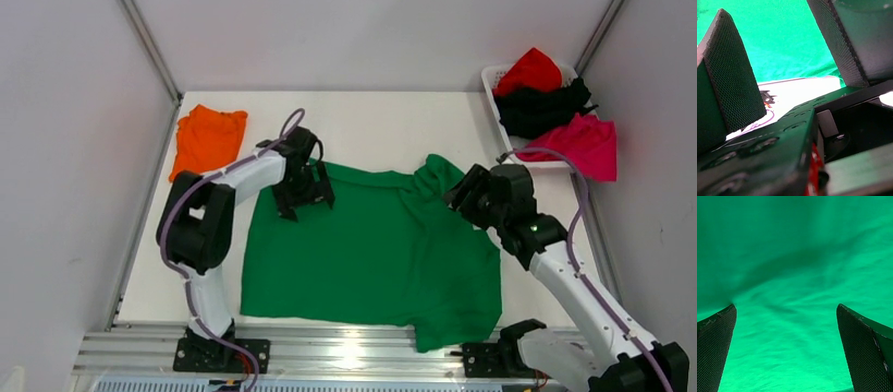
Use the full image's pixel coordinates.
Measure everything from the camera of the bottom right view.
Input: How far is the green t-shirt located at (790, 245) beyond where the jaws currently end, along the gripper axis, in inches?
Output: 1 in
